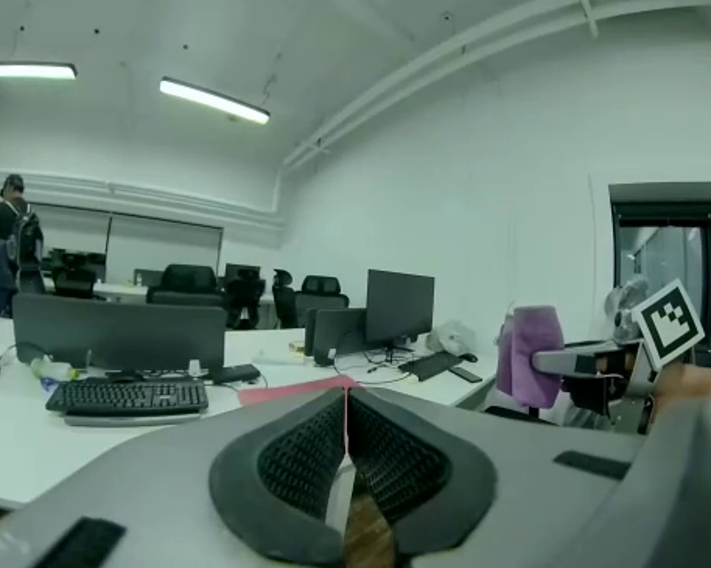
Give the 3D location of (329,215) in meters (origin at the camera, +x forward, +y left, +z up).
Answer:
(2.904, 0.335, 0.876)

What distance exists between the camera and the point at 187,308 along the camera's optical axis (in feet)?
2.363

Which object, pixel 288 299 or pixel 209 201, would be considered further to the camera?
pixel 209 201

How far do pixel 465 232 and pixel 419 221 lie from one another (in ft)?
1.424

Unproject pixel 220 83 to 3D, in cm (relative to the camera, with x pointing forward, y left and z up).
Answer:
(198.4, 158.5, 237.9)

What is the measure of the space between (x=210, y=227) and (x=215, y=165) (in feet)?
3.255

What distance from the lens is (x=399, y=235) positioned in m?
2.048

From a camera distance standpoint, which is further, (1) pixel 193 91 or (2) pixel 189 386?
(1) pixel 193 91

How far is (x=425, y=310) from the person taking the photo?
144.3cm

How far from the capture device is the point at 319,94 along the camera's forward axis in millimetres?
2312

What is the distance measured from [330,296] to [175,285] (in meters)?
1.262

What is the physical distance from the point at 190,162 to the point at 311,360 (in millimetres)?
3368

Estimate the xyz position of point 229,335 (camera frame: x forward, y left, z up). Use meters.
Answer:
(1.300, 0.759, -0.318)

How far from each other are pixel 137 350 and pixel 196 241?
10.708 feet

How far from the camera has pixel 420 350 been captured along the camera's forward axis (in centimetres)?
140.7

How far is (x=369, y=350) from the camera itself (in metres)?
1.325

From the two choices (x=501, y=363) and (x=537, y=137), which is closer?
(x=501, y=363)

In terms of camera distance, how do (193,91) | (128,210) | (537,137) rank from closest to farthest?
(537,137) < (193,91) < (128,210)

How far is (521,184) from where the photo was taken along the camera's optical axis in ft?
4.169

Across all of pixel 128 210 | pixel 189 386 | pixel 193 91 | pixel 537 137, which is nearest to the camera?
pixel 189 386

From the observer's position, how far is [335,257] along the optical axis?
9.011 ft

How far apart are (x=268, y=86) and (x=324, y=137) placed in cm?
92.0

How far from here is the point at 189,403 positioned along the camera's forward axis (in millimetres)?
506
